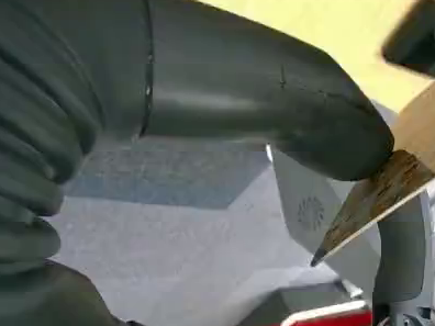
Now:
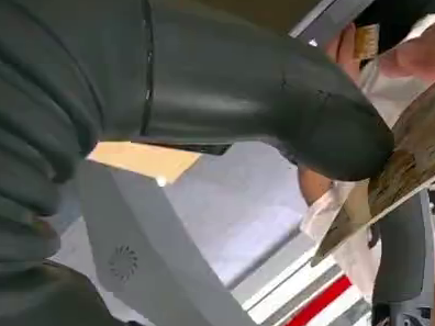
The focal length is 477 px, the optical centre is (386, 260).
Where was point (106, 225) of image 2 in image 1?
[294, 177]
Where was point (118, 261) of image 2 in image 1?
[305, 212]
